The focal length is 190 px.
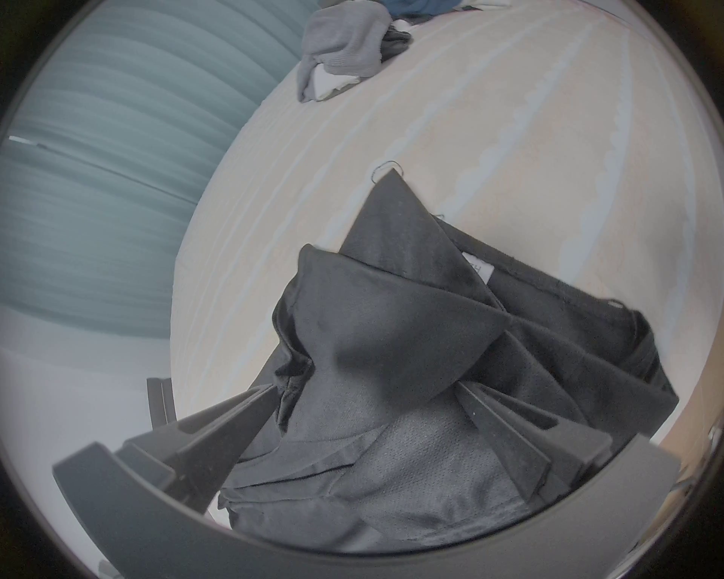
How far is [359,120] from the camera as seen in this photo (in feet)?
0.607

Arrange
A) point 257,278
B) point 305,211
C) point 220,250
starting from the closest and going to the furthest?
1. point 305,211
2. point 257,278
3. point 220,250

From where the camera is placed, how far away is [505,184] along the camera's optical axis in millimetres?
97

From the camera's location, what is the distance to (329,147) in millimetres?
204

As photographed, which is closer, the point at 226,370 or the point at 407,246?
the point at 407,246

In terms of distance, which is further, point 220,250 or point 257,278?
point 220,250

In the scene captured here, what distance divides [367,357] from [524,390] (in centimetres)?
8.5

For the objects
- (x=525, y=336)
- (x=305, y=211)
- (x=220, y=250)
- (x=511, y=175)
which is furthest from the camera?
(x=220, y=250)

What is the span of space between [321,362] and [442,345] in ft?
0.288

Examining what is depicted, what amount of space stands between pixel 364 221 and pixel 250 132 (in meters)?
0.802

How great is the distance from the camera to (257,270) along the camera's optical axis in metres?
0.231

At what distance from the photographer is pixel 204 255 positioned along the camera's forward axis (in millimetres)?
437

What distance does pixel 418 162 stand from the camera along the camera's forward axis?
133 mm

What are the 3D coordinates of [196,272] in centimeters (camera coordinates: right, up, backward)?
(-49.4, 5.2, -47.3)

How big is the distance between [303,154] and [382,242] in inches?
8.46

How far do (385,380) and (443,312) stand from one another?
0.049m

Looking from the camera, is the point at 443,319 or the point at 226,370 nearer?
the point at 443,319

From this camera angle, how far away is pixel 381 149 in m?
0.157

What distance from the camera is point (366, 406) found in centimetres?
10.4

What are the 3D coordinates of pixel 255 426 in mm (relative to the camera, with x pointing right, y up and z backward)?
(-47, -60, -69)

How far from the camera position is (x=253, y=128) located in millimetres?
532

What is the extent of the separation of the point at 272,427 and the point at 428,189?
0.804 feet

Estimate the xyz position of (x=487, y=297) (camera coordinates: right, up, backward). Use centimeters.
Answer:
(6.2, -0.4, -8.7)
